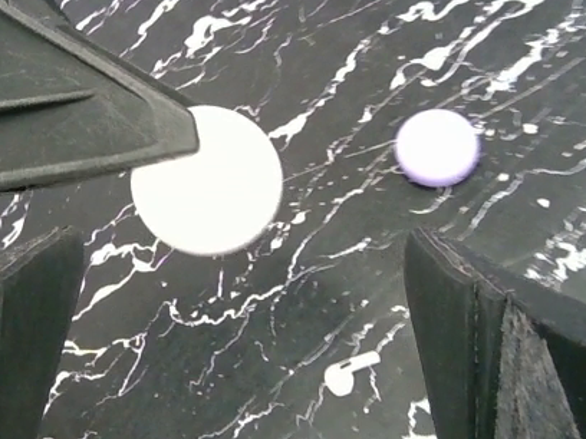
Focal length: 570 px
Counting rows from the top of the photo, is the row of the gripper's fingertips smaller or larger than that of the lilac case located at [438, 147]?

Larger.

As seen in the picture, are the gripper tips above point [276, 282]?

Yes.

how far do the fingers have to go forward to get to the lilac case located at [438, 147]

143 mm.

